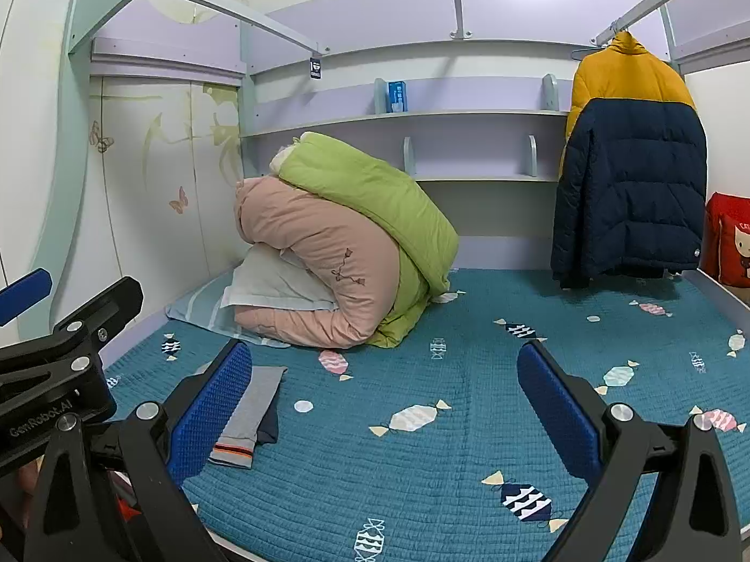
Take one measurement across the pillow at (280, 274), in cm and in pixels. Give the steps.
True size ≈ 14.6 cm
Edge pixels: (279, 308), (281, 256)
Size in pixels = √((281 − 279)² + (308 − 256)²) = 52 px
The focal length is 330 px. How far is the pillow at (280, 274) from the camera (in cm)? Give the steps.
Distance = focal length × true size ÷ size in pixels = 330 × 14.6 ÷ 52 = 92.7 cm
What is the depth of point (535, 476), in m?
0.415
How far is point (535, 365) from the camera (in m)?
0.095
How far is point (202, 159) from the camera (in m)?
1.102
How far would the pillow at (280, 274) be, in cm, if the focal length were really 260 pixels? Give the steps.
Distance = focal length × true size ÷ size in pixels = 260 × 14.6 ÷ 52 = 73.0 cm
